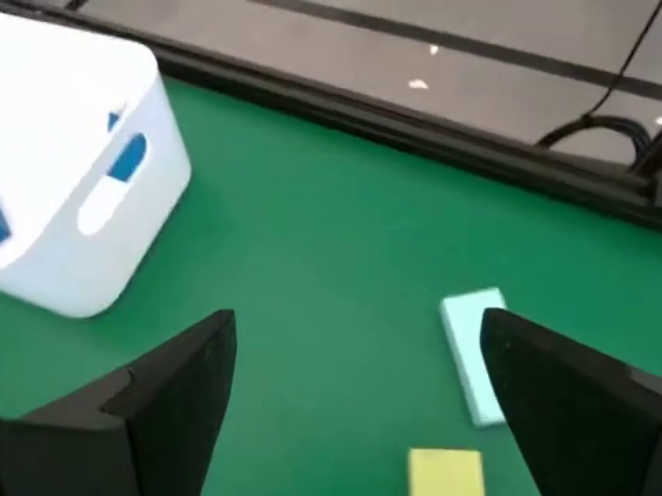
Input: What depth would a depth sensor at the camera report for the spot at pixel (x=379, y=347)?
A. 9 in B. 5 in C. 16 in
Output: A.
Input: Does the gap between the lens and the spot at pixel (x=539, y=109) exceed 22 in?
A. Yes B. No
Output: A.
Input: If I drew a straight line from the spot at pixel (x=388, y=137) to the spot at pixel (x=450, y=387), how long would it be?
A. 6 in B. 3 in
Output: A.
